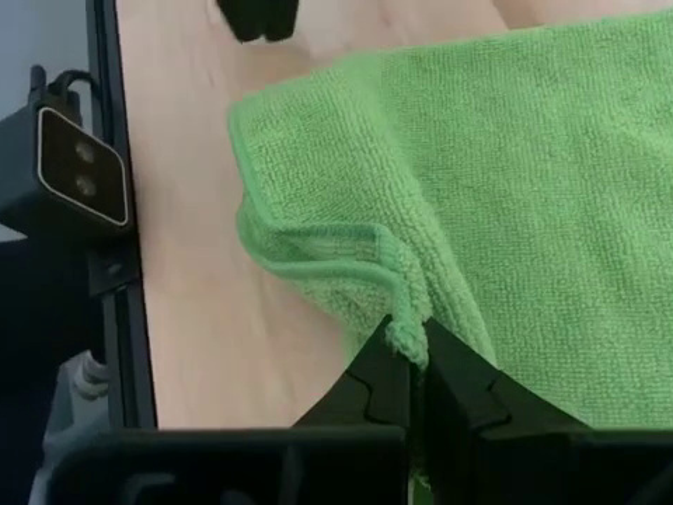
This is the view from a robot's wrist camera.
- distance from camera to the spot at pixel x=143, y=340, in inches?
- 7.9 inches
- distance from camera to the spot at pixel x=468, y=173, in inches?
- 7.1 inches
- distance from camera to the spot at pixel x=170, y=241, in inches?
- 8.5 inches
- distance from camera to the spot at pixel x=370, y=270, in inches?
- 4.8 inches
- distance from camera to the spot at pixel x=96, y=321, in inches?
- 8.5 inches
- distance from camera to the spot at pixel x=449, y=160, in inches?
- 7.3 inches
